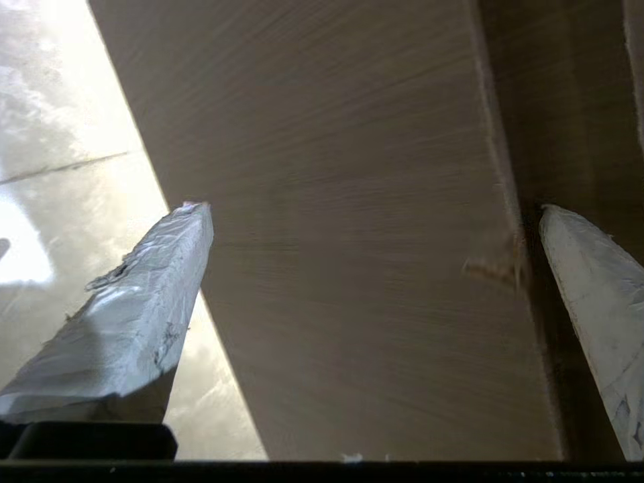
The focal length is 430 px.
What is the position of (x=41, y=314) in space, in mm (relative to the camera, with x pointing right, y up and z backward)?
(-254, -67, -401)

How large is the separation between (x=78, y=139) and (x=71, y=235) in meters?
0.092

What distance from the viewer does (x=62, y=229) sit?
1.351 feet

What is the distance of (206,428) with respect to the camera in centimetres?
50.2

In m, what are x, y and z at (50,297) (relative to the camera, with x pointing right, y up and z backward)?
(-0.249, -0.051, -0.405)

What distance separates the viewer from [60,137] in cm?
41.3

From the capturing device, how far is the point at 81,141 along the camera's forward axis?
423 millimetres

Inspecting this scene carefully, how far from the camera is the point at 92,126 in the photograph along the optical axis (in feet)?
1.409

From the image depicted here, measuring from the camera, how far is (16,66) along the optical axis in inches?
15.51

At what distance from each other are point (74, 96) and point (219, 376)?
32.9 centimetres

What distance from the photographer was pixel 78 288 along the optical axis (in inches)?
16.55

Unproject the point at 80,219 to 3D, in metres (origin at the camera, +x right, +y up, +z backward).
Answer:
(-0.231, 0.021, -0.421)

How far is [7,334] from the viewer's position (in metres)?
0.387

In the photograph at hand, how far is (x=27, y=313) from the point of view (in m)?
0.395
